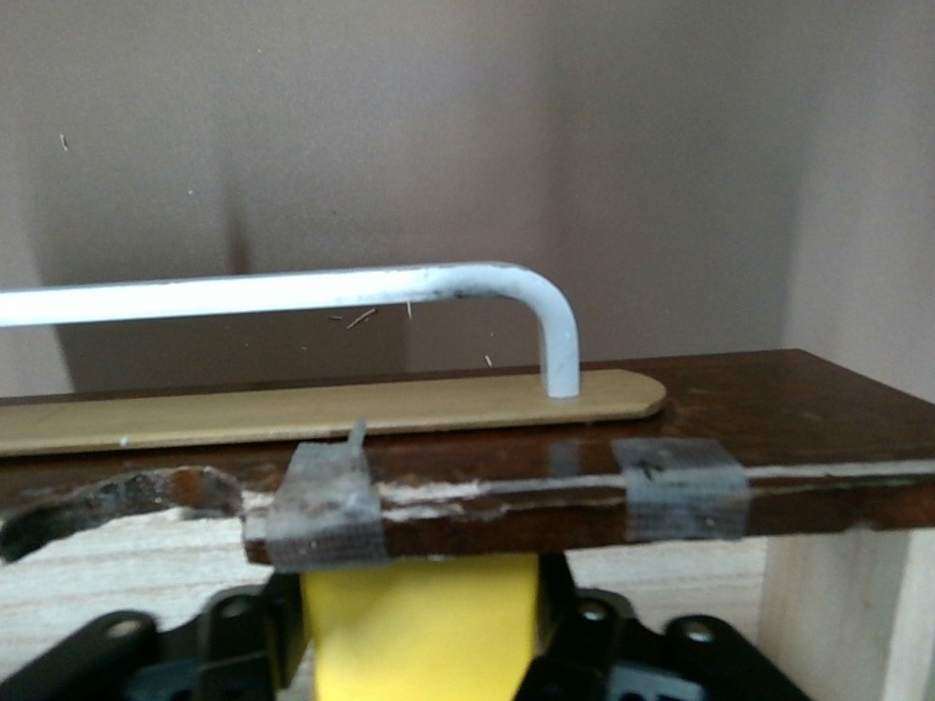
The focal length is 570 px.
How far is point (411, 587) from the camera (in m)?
0.12
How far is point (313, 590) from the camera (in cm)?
12.3
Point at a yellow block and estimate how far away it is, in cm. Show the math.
Location: (420, 633)
Edge pixels: (312, 640), (539, 625)
Apparent size = sqrt((539 - 312)**2 + (640 - 625)**2) = 227 px
True size ~ 5.1 cm
Depth = focal length * true size / apparent size = 570 * 5.1 / 227 = 12.8 cm
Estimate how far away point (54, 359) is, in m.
0.28
